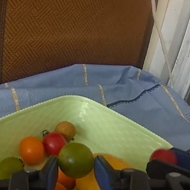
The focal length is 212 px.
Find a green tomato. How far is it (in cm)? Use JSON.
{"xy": [76, 160], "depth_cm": 14.6}
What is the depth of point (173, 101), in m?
0.417
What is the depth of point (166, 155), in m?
0.174
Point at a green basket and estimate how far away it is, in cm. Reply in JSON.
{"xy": [111, 119], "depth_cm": 27.1}
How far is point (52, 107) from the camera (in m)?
0.270
